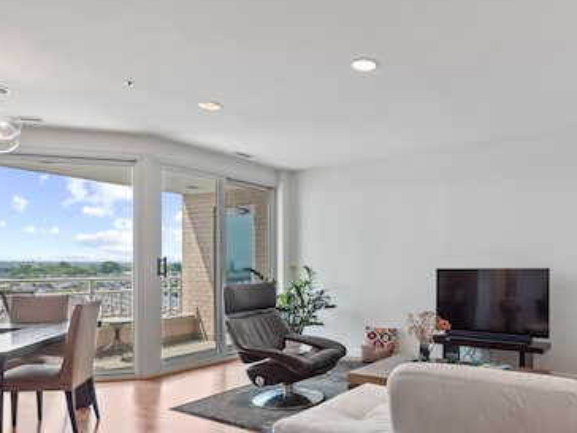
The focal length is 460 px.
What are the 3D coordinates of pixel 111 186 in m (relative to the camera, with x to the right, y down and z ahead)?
(-1.78, -0.28, 5.35)

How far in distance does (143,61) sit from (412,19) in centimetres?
171

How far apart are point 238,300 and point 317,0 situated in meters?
2.51

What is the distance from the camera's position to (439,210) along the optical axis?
506cm

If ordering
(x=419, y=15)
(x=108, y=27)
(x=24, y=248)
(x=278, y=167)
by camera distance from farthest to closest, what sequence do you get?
(x=278, y=167) > (x=24, y=248) > (x=108, y=27) > (x=419, y=15)

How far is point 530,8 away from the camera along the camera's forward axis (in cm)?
220

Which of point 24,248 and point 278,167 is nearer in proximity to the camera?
point 24,248

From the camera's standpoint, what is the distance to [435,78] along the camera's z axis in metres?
3.14

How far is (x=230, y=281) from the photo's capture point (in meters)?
5.87

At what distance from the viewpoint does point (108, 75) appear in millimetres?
3501

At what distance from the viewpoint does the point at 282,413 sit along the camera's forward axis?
11.7 ft

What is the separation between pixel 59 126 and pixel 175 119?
121cm

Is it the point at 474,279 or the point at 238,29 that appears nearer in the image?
the point at 238,29

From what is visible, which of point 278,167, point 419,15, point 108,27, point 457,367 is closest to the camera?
point 457,367

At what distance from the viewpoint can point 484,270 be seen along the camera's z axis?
4302mm

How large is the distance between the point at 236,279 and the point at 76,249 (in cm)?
175

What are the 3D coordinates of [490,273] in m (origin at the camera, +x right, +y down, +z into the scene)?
(1.99, 0.56, 4.26)

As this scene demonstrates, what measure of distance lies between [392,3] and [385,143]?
107 inches

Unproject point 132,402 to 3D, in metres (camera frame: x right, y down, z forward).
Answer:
(-1.30, 1.60, 4.14)

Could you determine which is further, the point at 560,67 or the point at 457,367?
the point at 560,67

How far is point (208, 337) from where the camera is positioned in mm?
5746

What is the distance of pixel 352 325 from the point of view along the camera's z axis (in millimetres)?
5756

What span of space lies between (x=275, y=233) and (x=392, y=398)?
4.88 meters
